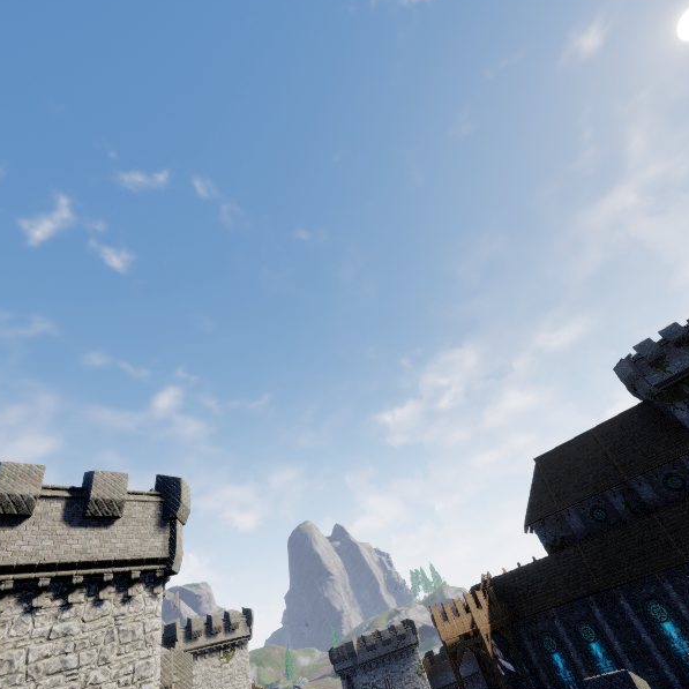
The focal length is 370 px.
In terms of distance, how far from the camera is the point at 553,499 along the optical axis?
33.7 metres

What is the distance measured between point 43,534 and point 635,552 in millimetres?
36030

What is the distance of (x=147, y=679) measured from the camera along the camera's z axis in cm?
1285

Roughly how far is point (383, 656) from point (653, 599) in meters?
41.4

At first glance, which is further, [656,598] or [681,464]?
[681,464]

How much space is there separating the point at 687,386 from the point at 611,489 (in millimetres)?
10397

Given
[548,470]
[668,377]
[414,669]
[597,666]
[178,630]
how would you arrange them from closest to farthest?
[597,666] < [668,377] < [548,470] < [178,630] < [414,669]

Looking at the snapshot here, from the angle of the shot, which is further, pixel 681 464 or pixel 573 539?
pixel 573 539

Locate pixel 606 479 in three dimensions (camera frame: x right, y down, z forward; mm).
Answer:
(22400, 11687, 31492)

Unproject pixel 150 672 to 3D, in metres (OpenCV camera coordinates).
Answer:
(-7.05, 11.96, 13.04)

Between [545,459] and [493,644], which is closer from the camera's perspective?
[493,644]

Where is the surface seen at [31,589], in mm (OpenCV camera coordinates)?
(-10634, 8360, 12230)

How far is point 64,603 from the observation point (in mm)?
12577

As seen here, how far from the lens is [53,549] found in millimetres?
12977

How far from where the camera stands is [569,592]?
28051 mm

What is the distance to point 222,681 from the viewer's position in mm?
41352

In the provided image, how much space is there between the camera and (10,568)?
1192cm

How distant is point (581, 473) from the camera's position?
110 ft

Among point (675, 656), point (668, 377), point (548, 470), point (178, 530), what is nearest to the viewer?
point (178, 530)

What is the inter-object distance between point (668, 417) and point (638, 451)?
383 cm

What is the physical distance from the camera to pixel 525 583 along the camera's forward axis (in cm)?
3089

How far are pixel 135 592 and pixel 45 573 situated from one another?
3.25 m

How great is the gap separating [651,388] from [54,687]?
40.8m
